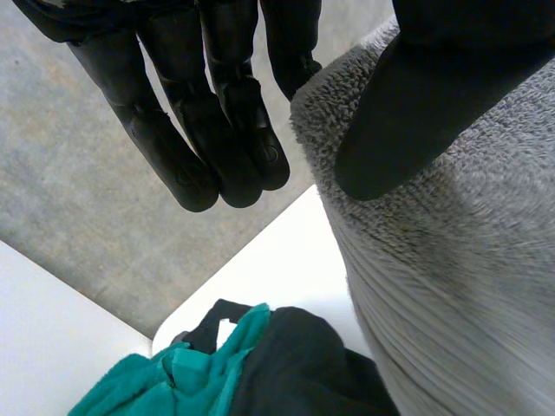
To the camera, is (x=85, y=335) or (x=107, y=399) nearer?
(x=107, y=399)

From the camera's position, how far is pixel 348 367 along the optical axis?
0.326 m

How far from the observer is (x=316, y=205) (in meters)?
0.682

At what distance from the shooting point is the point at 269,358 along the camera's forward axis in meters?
0.369

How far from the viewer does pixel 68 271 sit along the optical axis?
0.641 metres

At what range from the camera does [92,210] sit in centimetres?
60.9

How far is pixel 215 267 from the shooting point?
0.734m

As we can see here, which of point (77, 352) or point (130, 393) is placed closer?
point (130, 393)

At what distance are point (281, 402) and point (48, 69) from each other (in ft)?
1.839

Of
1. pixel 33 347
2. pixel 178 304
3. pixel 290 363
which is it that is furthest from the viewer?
pixel 178 304

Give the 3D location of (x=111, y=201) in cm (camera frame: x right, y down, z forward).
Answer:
(-30.2, -1.7, 61.4)

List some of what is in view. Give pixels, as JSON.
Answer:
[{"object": "grey towel", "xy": [451, 260]}]

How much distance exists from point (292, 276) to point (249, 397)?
254 millimetres

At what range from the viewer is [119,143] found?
22.88 inches

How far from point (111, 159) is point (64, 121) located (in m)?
0.089

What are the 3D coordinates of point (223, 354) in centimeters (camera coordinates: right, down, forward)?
(-6.9, 18.0, 42.5)

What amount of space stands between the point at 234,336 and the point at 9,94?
486 mm

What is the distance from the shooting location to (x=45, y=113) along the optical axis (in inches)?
20.80
